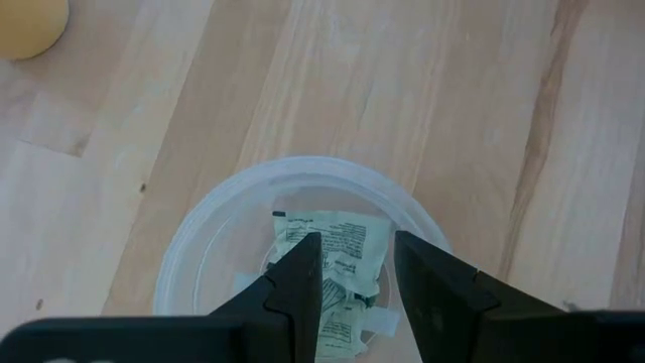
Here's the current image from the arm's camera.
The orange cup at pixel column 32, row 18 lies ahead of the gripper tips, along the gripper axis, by 108mm.
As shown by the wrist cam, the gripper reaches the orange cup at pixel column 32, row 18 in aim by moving up.
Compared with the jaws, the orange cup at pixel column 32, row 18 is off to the left.
